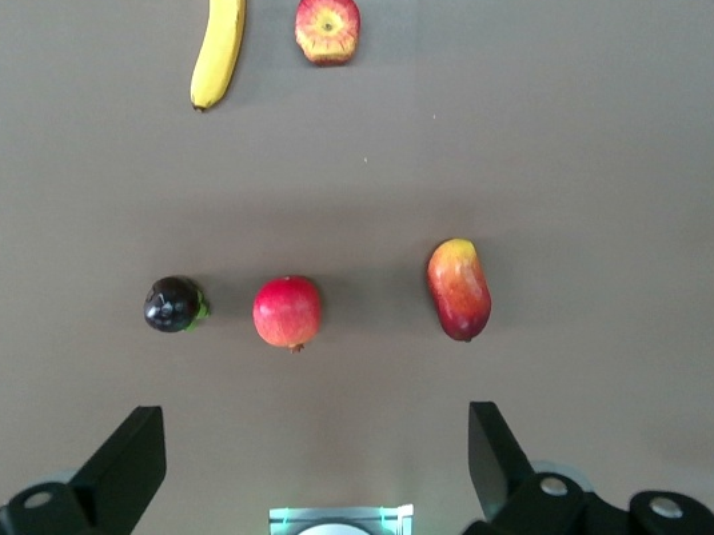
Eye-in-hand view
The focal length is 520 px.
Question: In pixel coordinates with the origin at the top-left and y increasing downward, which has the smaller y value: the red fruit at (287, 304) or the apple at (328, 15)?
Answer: the apple

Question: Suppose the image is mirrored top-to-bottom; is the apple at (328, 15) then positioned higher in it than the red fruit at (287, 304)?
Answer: no

